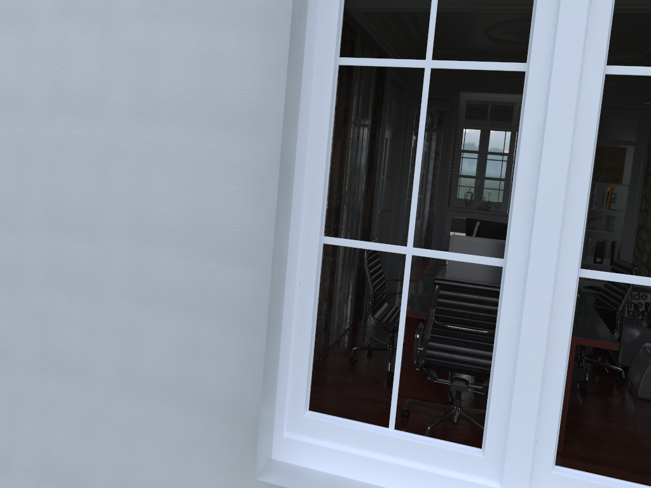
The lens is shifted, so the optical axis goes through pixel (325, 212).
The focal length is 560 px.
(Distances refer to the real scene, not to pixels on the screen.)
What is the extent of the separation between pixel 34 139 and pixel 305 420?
1475 millimetres

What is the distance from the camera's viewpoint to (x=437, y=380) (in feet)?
11.8

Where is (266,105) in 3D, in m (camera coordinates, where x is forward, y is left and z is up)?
(1.89, 0.20, 0.36)

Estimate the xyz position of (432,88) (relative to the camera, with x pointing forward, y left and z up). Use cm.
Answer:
(707, -135, 156)

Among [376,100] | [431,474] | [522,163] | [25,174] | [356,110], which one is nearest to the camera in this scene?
[522,163]

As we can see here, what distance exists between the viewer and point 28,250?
222 centimetres

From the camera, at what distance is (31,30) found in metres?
2.15

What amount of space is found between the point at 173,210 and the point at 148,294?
0.33 meters

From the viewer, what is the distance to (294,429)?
179 cm

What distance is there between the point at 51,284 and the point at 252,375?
891 mm

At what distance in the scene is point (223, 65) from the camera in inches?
75.6

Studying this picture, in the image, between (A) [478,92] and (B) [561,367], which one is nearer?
(B) [561,367]

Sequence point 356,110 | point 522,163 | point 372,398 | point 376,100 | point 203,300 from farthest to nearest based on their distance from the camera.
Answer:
point 376,100 → point 356,110 → point 372,398 → point 203,300 → point 522,163

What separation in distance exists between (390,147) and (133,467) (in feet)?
17.2

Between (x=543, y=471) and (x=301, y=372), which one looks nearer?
(x=543, y=471)

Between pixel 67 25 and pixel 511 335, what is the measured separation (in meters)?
1.89

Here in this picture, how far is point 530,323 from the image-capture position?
1549 millimetres

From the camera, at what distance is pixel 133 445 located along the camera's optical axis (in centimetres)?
213

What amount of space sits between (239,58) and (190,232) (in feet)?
2.06

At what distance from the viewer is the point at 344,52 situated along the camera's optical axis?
445 centimetres

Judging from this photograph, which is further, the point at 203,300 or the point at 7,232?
the point at 7,232

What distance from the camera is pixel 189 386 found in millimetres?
2038

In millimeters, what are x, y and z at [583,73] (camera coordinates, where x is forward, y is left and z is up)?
(1485, -682, 367)
